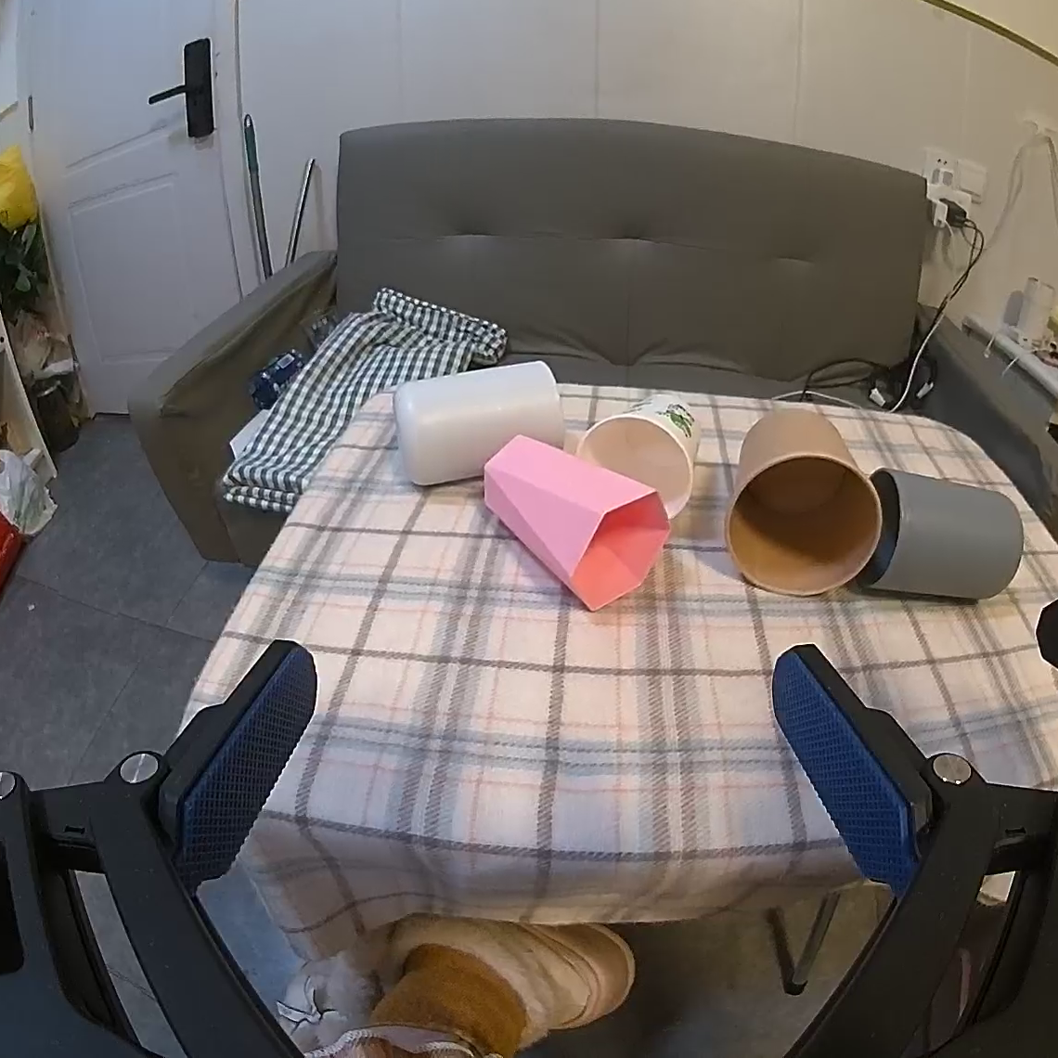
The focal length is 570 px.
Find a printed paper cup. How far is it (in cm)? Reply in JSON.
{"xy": [643, 450], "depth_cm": 32.4}
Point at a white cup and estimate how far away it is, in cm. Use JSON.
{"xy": [477, 432], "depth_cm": 34.5}
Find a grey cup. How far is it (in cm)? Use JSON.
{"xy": [948, 536], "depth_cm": 25.4}
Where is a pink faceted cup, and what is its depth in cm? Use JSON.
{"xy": [575, 521], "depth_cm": 26.5}
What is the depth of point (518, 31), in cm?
81.9
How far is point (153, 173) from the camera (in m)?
1.03
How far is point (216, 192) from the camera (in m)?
1.06
